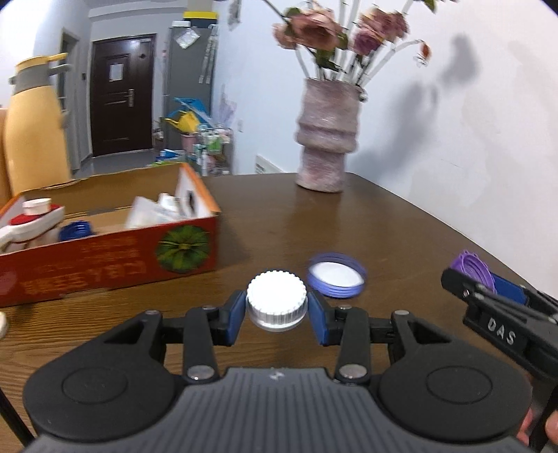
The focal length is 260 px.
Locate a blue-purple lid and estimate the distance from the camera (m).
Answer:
[337,274], 0.297 m

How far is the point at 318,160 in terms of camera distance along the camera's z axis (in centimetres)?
52.9

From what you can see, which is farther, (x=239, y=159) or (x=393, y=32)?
(x=239, y=159)

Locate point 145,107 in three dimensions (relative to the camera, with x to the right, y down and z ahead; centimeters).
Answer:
(-225.9, -213.4, 366.9)

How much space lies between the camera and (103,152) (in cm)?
369.4

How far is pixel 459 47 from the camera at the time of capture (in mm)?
343

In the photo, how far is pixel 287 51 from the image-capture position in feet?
3.41

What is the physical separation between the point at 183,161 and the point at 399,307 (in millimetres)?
2595

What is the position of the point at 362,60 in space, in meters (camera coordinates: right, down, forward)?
(0.161, -0.327, 0.398)

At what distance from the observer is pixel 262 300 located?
0.14m

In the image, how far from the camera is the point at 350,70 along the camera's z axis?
0.42 m

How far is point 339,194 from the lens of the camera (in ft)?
1.82

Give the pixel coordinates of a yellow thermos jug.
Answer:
[33,125]

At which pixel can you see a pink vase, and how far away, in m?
(325, 139), 0.490 m

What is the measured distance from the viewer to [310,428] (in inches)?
1.61

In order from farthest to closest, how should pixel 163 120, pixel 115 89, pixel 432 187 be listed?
pixel 115 89
pixel 163 120
pixel 432 187

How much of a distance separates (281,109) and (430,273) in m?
1.11

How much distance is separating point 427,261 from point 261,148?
128.2cm

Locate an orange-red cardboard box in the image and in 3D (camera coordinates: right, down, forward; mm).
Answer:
(104,265), at (-174, 33, 218)

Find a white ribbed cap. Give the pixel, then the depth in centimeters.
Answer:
[276, 299], 14.0 centimeters

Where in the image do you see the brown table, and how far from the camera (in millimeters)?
(401,237), 409 millimeters

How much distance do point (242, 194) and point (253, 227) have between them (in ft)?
0.44
